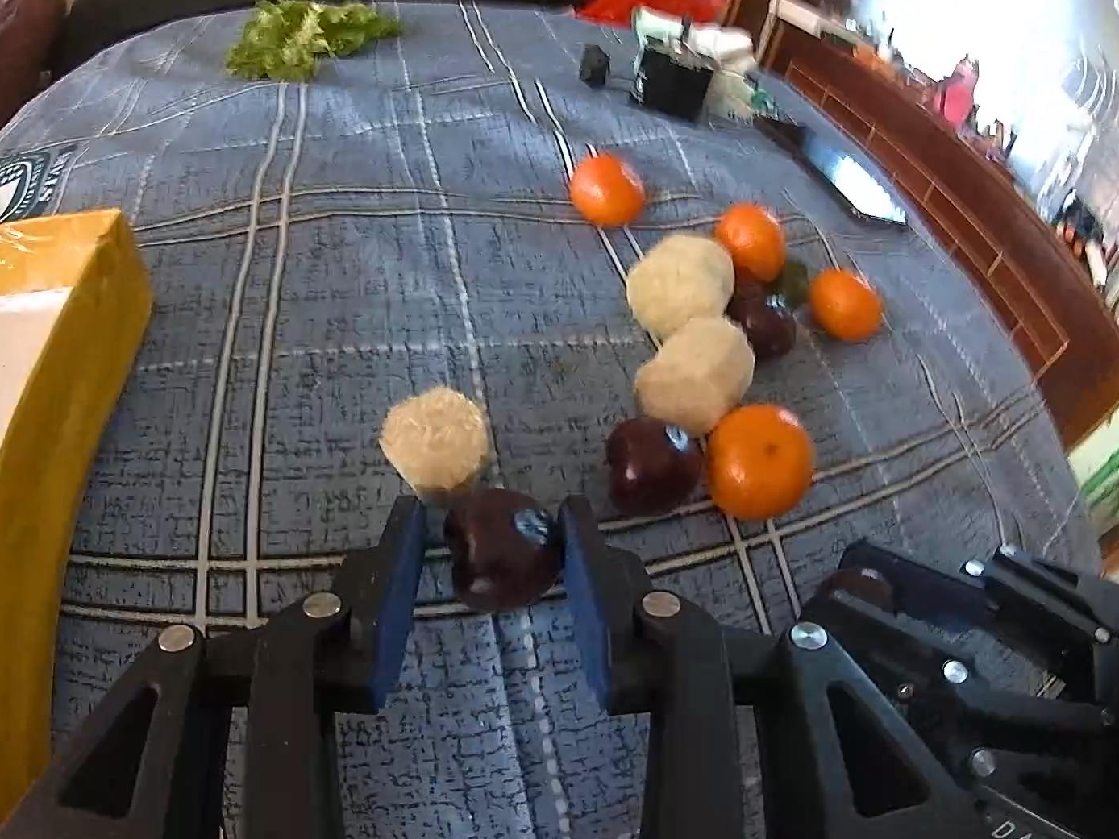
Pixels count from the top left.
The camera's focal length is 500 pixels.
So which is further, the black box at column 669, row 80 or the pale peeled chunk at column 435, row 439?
the black box
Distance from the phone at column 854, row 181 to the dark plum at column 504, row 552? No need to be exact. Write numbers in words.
forty-one centimetres
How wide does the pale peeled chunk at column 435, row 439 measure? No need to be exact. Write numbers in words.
three centimetres
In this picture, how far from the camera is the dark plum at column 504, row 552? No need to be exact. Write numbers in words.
eleven centimetres
